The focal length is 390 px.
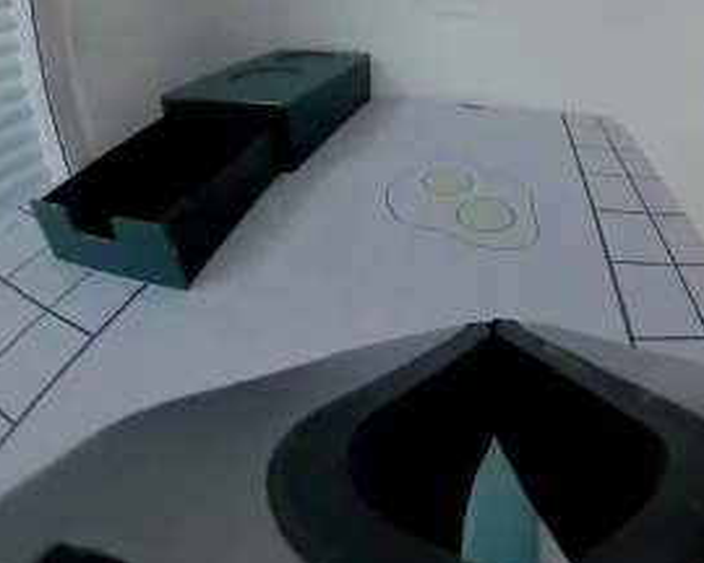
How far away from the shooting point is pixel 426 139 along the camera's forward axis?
1.331 ft

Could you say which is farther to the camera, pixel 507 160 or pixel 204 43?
pixel 204 43

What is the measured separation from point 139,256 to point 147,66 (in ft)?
1.048

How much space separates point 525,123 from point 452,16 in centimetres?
17.3

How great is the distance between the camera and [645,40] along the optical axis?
0.340 metres

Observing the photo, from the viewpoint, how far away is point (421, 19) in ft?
1.394

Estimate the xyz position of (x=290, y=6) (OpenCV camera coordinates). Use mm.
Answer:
(-107, -361, 464)

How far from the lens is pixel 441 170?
0.352m

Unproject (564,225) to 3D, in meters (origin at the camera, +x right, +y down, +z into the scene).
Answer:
(0.161, -0.036, 0.274)

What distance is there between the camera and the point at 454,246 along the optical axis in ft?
0.894

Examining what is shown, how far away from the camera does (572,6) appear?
350mm

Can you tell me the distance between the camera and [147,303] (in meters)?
0.250

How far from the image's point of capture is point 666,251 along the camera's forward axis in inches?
9.23

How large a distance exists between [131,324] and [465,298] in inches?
7.62

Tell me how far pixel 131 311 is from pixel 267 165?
0.160 m

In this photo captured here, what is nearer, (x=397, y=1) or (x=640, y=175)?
(x=640, y=175)

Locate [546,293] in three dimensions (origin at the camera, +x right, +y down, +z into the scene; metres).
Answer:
(0.117, 0.013, 0.229)

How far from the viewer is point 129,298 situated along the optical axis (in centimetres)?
25.4

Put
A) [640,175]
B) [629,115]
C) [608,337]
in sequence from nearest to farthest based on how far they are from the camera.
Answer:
[608,337], [640,175], [629,115]

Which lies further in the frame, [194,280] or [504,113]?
[504,113]

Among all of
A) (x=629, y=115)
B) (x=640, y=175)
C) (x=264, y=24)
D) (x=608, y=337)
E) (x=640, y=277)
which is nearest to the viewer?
(x=608, y=337)

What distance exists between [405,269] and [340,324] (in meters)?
0.058

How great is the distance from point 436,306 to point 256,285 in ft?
0.362
